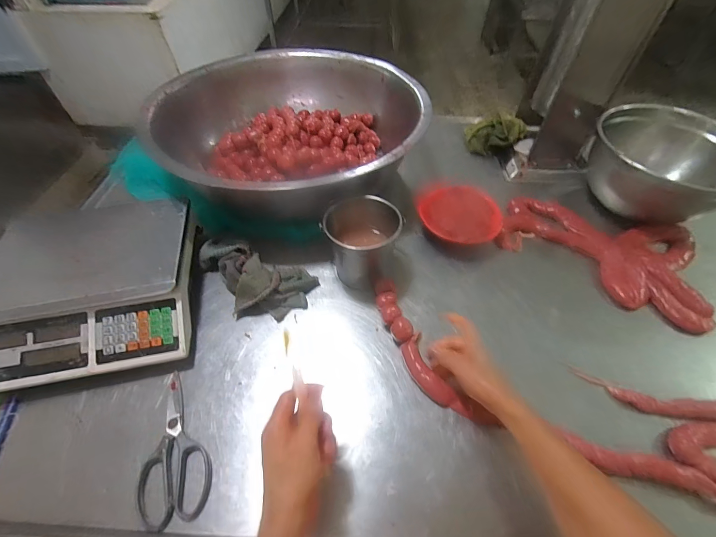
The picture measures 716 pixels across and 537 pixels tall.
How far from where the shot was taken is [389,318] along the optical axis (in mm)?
577

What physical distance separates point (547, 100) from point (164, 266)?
0.908 meters

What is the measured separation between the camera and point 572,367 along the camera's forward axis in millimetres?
548

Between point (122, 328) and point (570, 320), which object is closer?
point (122, 328)

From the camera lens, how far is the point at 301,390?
37.1 centimetres

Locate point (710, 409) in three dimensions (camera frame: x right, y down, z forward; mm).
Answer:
(513, 206, 486)

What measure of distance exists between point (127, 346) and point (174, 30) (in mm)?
2221

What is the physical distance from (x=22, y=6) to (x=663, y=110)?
2.919 meters

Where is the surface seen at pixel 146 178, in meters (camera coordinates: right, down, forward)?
(-0.537, -0.229, 0.849)

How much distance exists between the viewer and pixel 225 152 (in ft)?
2.761

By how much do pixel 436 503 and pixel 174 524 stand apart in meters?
0.337

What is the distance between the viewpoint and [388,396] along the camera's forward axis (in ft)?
1.712

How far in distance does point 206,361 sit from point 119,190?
544mm

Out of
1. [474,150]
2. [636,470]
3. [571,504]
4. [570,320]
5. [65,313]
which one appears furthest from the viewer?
[474,150]

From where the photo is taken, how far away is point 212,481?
17.99 inches

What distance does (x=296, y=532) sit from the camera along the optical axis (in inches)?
12.34

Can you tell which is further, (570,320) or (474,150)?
(474,150)

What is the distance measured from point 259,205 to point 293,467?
1.805ft

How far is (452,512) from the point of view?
43.0cm

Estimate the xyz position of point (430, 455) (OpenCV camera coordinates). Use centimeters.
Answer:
(10.2, 26.4, 47.1)

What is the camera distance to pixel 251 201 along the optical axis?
0.727 metres

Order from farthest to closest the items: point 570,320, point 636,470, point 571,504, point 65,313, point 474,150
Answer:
point 474,150 > point 570,320 > point 65,313 > point 636,470 > point 571,504
